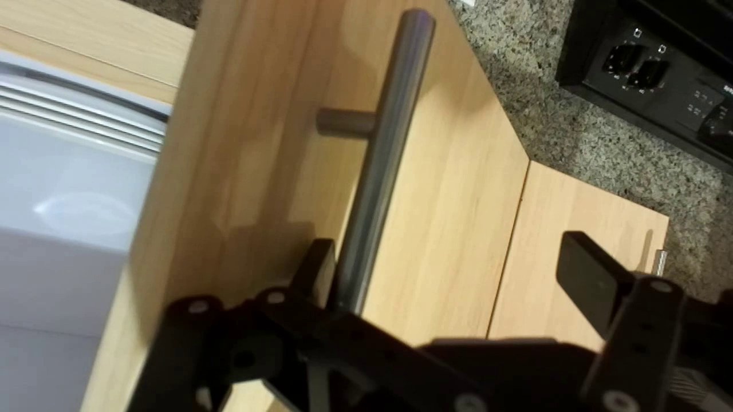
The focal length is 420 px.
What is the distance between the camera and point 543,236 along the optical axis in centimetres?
46.4

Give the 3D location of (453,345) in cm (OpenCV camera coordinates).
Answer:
(1.9, 3.2, 9.7)

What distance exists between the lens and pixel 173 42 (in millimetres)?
337

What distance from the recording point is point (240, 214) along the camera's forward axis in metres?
0.122

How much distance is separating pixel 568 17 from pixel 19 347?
3.297 feet

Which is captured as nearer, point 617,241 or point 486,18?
point 617,241

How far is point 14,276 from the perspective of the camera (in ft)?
1.633

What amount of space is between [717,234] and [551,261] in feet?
2.732

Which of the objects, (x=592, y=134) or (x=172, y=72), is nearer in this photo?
(x=172, y=72)

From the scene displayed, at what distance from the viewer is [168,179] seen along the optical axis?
0.106 metres

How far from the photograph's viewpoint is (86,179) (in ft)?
1.721

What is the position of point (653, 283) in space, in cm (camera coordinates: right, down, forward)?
(8.0, 2.2, 11.8)

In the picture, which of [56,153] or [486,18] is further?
[486,18]

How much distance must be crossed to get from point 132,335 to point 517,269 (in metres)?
0.411

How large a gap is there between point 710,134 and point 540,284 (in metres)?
0.712

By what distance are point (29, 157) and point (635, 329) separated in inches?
24.26

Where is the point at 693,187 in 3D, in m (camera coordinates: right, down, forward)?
(0.751, -0.043, 0.974)

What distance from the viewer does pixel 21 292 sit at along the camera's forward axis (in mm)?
500

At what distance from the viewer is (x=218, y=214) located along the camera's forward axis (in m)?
0.116

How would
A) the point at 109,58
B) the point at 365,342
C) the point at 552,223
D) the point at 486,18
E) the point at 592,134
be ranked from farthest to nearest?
the point at 592,134
the point at 486,18
the point at 552,223
the point at 109,58
the point at 365,342

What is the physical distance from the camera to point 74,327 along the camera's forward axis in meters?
0.521

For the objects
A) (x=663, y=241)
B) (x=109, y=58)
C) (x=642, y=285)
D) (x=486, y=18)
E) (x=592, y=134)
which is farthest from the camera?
(x=592, y=134)

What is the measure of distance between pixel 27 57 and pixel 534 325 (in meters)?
0.519
